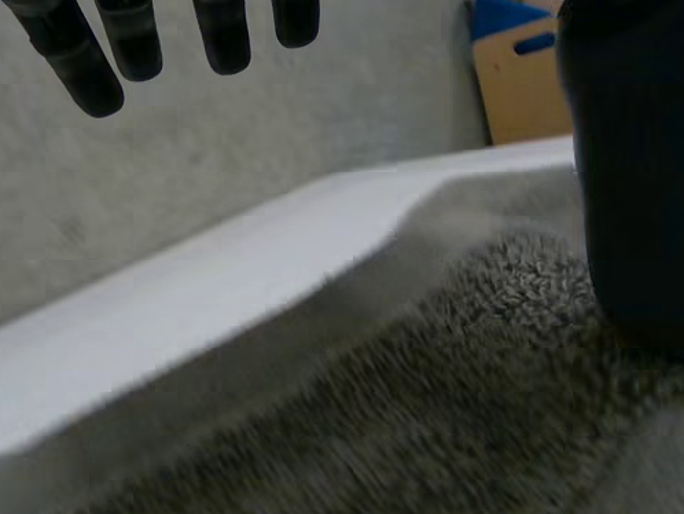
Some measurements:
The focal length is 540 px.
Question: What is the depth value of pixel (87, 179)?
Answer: 63.9 centimeters

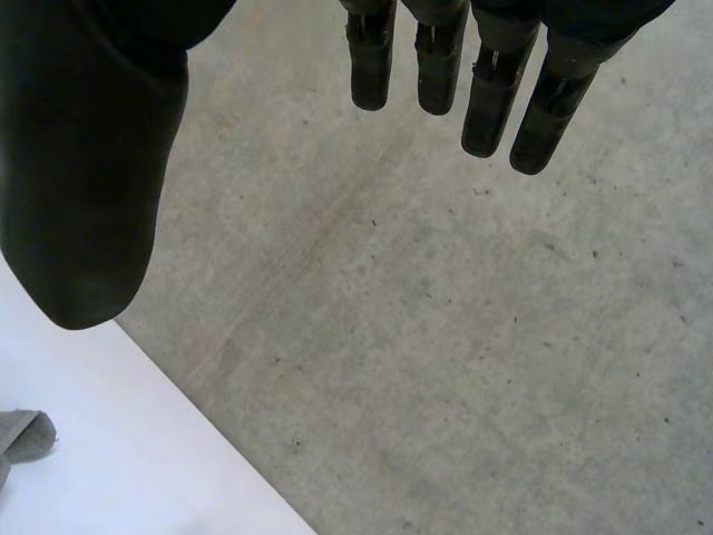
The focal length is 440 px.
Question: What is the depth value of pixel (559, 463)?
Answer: 61.8 centimeters

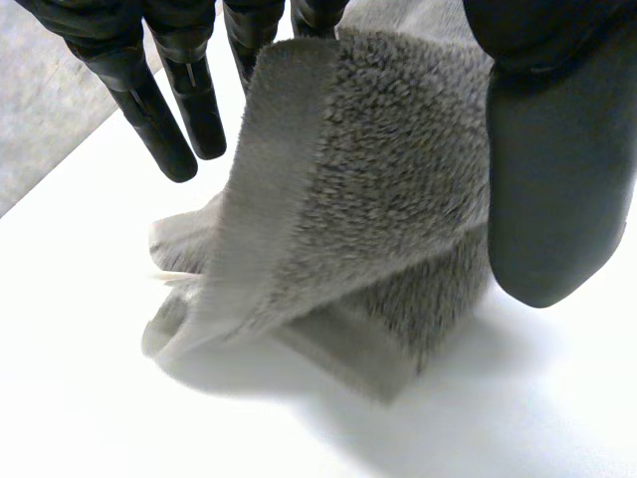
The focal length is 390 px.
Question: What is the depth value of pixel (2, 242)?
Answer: 50.0 centimeters

